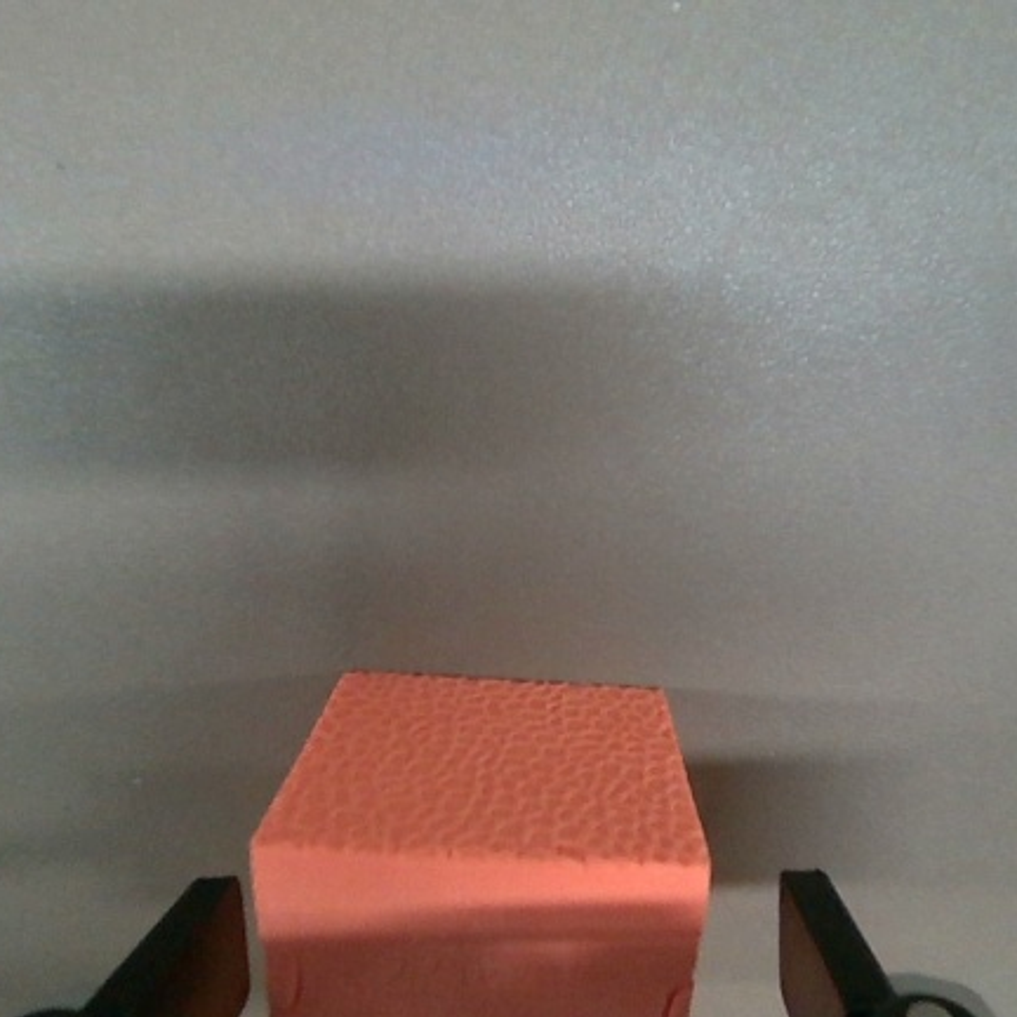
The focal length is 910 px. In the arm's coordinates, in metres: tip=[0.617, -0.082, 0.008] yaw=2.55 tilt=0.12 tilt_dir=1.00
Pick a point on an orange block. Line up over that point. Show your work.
Orange block: at (481, 921)
Going straight down, the gripper lands at: (515, 900)
Offset right in the image ≈ -0.002 m
Offset up in the image ≈ 0.023 m (measured parallel to the ground, though from here the point appears below the landing spot)
Image right, in the arm's axes = (cos(yaw), sin(yaw)) = (cos(2.55), sin(2.55)) = (-0.830, 0.558)
Image up, in the arm's axes = (-sin(yaw), cos(yaw)) = (-0.558, -0.830)
Move = offset right × image right + offset up × image up = -0.002 × (-0.830, 0.558) + 0.023 × (-0.558, -0.830) = (-0.011, -0.020) m
Target = tip + move = (0.617, -0.082) + (-0.011, -0.020) = (0.606, -0.102) m
Distance to move = √((-0.011)² + (-0.020)²) = 0.023 m
Already lined up (within 0.02 m)? 0.023 ≥ 0.02, so no
